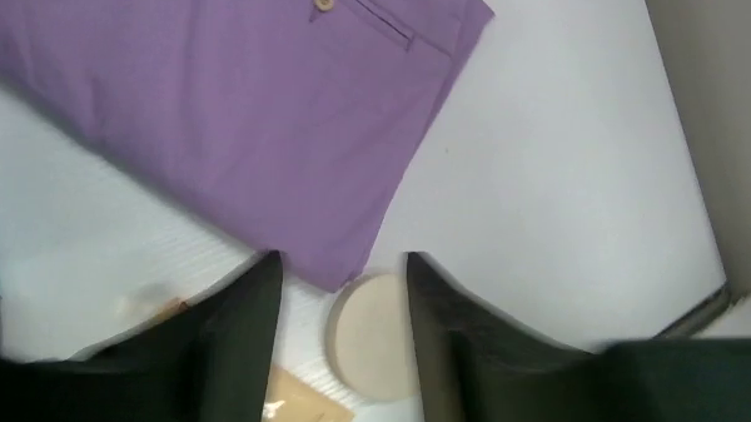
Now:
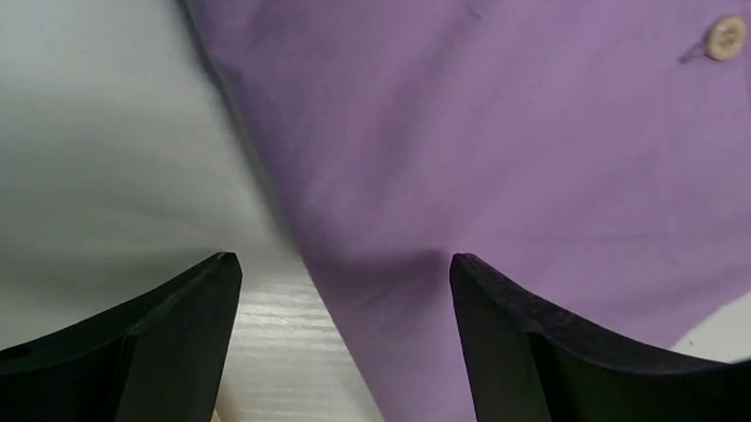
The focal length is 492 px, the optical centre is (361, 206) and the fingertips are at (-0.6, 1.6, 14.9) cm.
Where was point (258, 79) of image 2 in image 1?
[118, 139]
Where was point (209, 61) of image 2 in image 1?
[89, 144]
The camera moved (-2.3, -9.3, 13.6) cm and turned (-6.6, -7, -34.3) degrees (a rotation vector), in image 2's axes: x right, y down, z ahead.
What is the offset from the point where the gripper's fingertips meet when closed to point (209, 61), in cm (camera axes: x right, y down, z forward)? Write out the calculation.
Same point in image 1: (89, 144)
Lens distortion: small
With the camera's turn undone = (89, 144) rotated by (6.6, 7, 34.3) degrees = (247, -32)
Parallax in y = -32 - 61 = -93 px
Pixels from centre = -32 - 206 = -238 px
Depth = (focal length * move down - pixels from centre * move ahead) / parallax = (492 * (-9.3) - (-238) * 13.6) / (-93) = (-4575.6 - (-3236.8)) / (-93) = -1338.8 / (-93) = 14.4 cm
Right of the camera = (x - centre x) * depth / focal length = (209 - 361) * 14.4 / 492 = -4.4 cm
Down from the camera = (y - centre y) * depth / focal length = (61 - 206) * 14.4 / 492 = -4.2 cm
Offset = (right, down, depth) - fingertips = (-4.4, -4.2, 14.4) - (-0.6, 1.6, 14.9) = (-3.8, -5.8, -0.5) cm
Between the fingers? no
